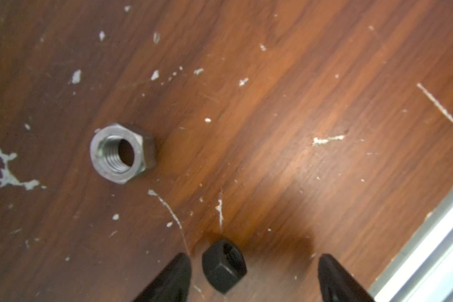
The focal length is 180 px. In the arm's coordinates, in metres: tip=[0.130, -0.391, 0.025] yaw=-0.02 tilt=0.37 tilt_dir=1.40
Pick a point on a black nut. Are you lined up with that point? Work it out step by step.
Black nut: at (223, 264)
Going straight down, the gripper lands at: (251, 251)
Error right in the picture ~ -0.014 m
Error up in the picture ~ 0.005 m (measured parallel to the ground, though from here the point appears below the landing spot)
Picture right, in the arm's axes = (cos(yaw), sin(yaw)) = (cos(-0.02), sin(-0.02)) = (1.000, -0.020)
Picture up, in the arm's axes = (-sin(yaw), cos(yaw)) = (0.020, 1.000)
Move = error right * picture right + error up * picture up = -0.014 * (1.000, -0.020) + 0.005 * (0.020, 1.000) = (-0.014, 0.005) m
Goal = tip + move = (0.130, -0.391) + (-0.014, 0.005) = (0.116, -0.386) m
Length of the move = sqrt((-0.014)**2 + 0.005**2) = 0.015 m
Lined up (within 0.02 m)? 0.015 < 0.02, so yes
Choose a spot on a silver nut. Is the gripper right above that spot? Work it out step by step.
Silver nut: at (107, 160)
Going straight down, the gripper lands at: (251, 251)
Error right in the picture ~ -0.066 m
Error up in the picture ~ 0.049 m
Picture right, in the arm's axes = (cos(yaw), sin(yaw)) = (cos(-0.02), sin(-0.02)) = (1.000, -0.020)
Picture up, in the arm's axes = (-sin(yaw), cos(yaw)) = (0.020, 1.000)
Move = error right * picture right + error up * picture up = -0.066 * (1.000, -0.020) + 0.049 * (0.020, 1.000) = (-0.065, 0.050) m
Goal = tip + move = (0.130, -0.391) + (-0.065, 0.050) = (0.065, -0.341) m
Length of the move = sqrt((-0.065)**2 + 0.050**2) = 0.082 m
Lined up (within 0.02 m)? 0.082 >= 0.02, so no
